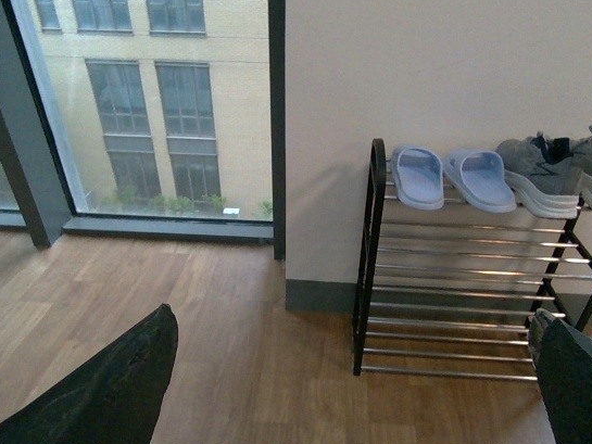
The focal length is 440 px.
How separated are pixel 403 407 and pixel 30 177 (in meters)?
1.329

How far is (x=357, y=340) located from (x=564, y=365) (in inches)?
36.18

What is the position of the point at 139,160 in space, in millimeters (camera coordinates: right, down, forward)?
(-529, -209, 1488)

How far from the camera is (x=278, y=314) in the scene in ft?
3.894

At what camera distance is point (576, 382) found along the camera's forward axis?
0.265ft

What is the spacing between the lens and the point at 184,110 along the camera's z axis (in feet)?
4.502

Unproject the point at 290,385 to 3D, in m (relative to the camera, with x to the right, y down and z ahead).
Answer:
(-0.012, 0.378, 0.991)

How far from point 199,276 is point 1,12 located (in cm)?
94.7

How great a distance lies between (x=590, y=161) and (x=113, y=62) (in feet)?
4.171

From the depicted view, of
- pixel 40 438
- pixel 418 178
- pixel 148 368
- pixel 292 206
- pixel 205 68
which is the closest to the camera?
pixel 40 438

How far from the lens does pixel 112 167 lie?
1.519 m

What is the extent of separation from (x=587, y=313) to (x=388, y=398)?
47.4 cm

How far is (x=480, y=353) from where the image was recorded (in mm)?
1023

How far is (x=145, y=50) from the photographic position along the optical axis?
4.245 feet

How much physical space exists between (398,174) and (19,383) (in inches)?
40.24

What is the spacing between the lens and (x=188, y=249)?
4.814ft

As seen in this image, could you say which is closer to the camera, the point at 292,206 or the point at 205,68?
the point at 292,206

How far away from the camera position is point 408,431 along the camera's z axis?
0.875 m

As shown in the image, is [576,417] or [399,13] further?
[399,13]

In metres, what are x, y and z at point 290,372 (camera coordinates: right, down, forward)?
(-0.012, 0.358, 1.022)

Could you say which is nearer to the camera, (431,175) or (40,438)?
(40,438)

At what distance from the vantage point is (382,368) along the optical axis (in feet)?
3.231

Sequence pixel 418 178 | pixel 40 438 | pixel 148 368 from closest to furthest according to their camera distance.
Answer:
pixel 40 438
pixel 148 368
pixel 418 178
